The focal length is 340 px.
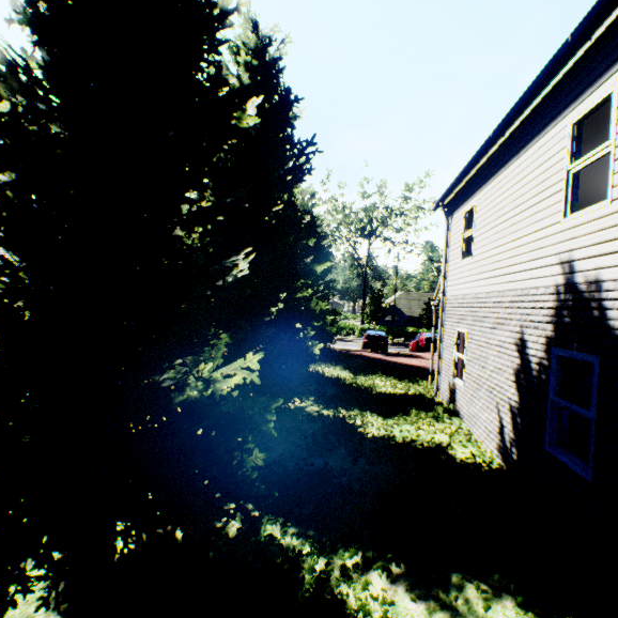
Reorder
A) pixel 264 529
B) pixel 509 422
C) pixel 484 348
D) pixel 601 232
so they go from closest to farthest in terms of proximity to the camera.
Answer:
pixel 601 232, pixel 264 529, pixel 509 422, pixel 484 348

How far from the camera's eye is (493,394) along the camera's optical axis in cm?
734

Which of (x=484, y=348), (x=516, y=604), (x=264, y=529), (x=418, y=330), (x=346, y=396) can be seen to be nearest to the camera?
(x=516, y=604)

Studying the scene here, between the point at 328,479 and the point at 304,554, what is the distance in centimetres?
208

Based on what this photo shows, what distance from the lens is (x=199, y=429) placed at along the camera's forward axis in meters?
4.77

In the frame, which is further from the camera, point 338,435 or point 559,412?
point 338,435

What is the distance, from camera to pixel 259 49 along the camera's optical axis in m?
9.72

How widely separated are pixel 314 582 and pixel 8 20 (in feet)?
27.7

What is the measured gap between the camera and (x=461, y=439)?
797cm

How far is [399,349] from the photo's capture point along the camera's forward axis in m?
38.1

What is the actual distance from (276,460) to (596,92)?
880 centimetres

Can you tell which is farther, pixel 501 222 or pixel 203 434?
pixel 501 222

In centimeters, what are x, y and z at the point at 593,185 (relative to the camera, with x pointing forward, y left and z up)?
(926, -780, 338)

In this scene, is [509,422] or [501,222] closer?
[509,422]

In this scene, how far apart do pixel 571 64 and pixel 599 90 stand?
2.45ft

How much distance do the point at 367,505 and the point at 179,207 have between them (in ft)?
18.8

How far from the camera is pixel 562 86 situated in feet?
17.8

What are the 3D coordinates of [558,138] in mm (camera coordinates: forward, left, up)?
(5464, -4037, 2758)

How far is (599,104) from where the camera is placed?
15.1 feet

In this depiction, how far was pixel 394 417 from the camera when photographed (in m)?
10.1

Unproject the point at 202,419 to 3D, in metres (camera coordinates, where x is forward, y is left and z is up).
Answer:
(4.88, 1.51, -1.57)

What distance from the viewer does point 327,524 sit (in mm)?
5744

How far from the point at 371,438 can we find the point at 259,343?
3.74 metres
